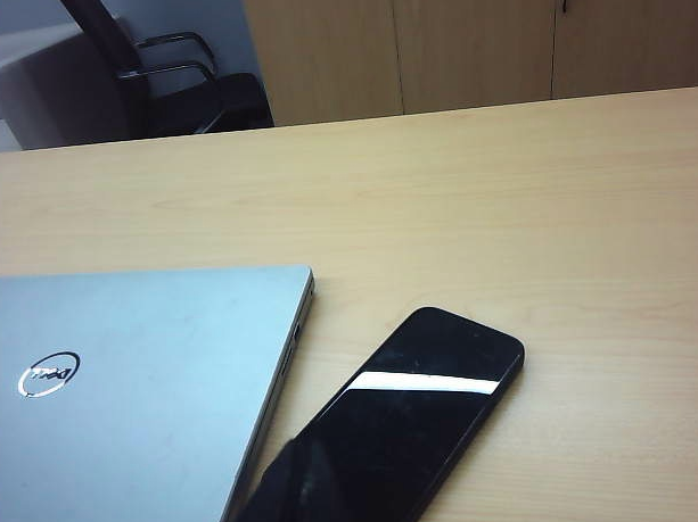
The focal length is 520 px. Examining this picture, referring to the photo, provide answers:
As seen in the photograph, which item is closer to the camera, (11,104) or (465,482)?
(465,482)

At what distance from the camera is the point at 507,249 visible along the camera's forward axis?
418 mm

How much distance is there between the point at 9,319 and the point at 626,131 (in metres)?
0.614

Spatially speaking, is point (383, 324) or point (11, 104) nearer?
point (383, 324)

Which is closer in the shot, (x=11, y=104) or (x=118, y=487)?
(x=118, y=487)

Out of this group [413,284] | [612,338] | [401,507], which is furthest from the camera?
[413,284]

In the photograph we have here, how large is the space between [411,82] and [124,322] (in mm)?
1644

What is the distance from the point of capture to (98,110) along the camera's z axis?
7.129 ft

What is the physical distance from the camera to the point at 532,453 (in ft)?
0.889

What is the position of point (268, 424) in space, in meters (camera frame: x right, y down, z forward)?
(-0.048, 0.097, 0.308)

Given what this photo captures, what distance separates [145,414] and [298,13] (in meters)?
1.727

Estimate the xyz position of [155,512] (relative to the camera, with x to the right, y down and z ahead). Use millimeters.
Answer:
(-96, 125, 259)

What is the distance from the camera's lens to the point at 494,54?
1732mm

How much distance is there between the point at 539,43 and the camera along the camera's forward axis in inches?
66.55

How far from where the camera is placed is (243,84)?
7.350 feet

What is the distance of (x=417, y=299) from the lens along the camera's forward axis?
386 mm

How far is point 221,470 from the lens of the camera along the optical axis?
0.271 m

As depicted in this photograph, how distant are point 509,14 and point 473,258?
59.95 inches

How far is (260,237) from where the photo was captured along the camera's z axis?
50.2cm

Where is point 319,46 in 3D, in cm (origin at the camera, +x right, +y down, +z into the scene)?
(-10.3, -75.1, 181.7)

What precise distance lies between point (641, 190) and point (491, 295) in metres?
0.195

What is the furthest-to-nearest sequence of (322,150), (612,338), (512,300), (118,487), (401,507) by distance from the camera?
(322,150), (512,300), (612,338), (118,487), (401,507)

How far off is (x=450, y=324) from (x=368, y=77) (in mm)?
1666
